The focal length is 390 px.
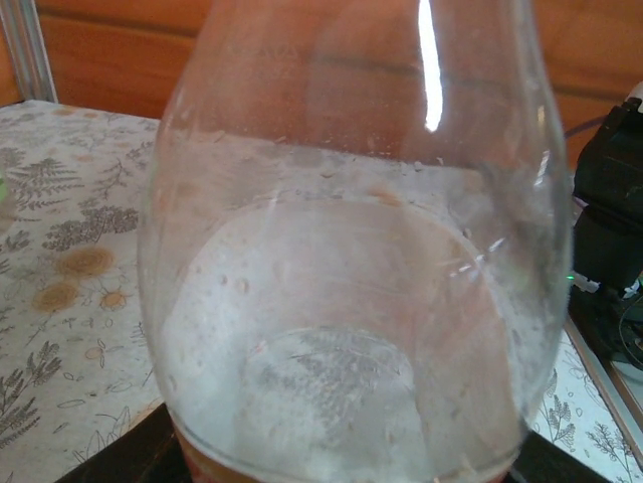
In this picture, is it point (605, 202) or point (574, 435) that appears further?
point (605, 202)

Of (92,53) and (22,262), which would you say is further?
(92,53)

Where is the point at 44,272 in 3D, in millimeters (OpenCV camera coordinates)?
(-209, 24, 292)

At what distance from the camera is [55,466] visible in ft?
0.604

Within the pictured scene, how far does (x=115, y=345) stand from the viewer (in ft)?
0.806

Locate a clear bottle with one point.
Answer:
(352, 303)

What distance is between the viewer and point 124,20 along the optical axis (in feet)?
1.889

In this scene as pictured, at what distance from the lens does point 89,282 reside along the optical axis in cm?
29.0

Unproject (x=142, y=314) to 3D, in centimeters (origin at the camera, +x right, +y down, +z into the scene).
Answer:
(-12.3, 5.0, 26.6)

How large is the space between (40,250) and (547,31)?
2.125 ft

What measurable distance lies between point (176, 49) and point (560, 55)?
55.7 cm

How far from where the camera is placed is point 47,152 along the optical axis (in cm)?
46.2

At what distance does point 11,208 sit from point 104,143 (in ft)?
0.591

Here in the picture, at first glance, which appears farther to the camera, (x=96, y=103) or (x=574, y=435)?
(x=96, y=103)

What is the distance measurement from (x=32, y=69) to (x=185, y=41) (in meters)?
0.261

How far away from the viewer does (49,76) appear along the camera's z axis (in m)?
0.632

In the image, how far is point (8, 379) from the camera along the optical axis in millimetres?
217

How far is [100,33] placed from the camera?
0.590 meters
